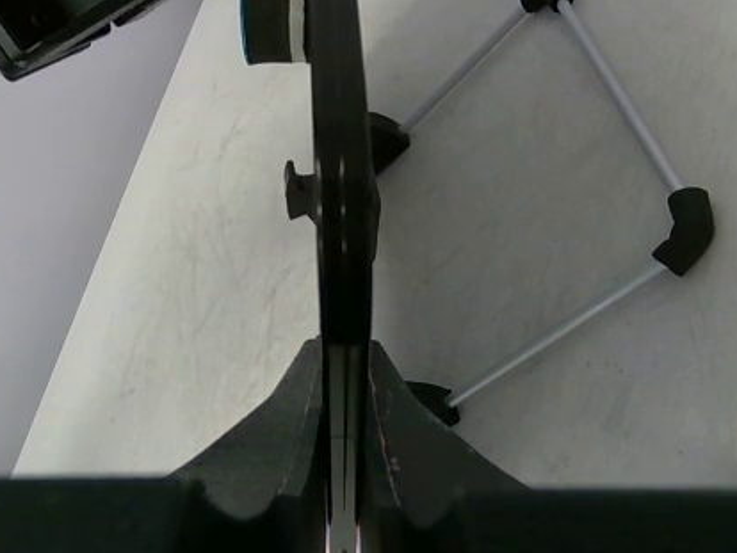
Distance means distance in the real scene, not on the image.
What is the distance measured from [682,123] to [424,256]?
0.387 feet

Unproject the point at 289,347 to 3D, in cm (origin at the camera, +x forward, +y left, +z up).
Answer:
(36.8, 4.2, -3.8)

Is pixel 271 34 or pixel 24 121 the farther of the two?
pixel 24 121

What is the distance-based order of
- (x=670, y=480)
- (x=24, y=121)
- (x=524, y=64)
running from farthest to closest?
(x=24, y=121) → (x=524, y=64) → (x=670, y=480)

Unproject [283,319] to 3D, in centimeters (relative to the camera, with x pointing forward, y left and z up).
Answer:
(38.4, 4.7, -2.4)

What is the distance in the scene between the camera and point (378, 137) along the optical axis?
33.6cm

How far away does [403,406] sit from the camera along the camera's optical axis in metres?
0.103

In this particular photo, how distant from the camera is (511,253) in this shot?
262 mm

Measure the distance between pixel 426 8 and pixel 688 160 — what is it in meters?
0.209

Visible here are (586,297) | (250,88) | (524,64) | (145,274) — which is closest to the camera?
(586,297)

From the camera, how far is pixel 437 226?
0.304 metres

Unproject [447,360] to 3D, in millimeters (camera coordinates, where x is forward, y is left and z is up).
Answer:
(269, -30, -32)

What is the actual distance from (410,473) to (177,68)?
79.3cm

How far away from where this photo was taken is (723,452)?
0.178m

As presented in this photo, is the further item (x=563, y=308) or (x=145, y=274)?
(x=145, y=274)

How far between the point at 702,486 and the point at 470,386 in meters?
0.089

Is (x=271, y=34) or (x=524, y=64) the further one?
(x=524, y=64)

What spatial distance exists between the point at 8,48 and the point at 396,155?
19.5 centimetres

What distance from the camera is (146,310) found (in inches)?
22.65

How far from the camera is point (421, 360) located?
28.1cm

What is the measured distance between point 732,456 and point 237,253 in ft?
1.134

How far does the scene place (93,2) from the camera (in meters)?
0.189

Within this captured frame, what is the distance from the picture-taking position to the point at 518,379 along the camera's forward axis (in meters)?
0.238
